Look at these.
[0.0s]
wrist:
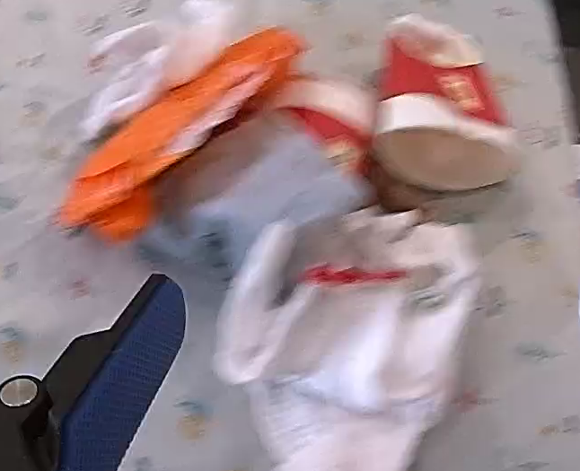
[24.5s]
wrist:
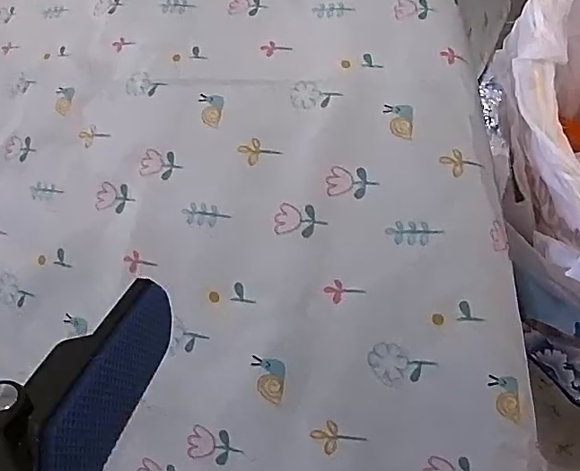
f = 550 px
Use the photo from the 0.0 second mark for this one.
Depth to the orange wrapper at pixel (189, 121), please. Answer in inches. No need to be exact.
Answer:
The depth at the orange wrapper at pixel (189, 121) is 9 in.
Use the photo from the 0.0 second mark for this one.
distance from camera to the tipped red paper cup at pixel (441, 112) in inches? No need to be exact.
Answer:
The distance from the camera to the tipped red paper cup at pixel (441, 112) comes out to 10 in.
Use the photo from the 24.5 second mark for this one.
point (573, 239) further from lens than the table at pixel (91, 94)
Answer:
no
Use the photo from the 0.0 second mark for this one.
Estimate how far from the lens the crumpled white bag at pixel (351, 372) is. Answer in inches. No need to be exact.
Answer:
The crumpled white bag at pixel (351, 372) lies at roughly 9 in from the camera.
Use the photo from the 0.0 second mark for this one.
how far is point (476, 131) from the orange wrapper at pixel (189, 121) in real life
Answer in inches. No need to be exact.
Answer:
In the real scene, the orange wrapper at pixel (189, 121) and point (476, 131) are separated by 5 in, point to point.
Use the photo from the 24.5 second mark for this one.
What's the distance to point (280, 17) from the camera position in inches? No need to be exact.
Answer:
Point (280, 17) has a depth from the camera of 12 in.
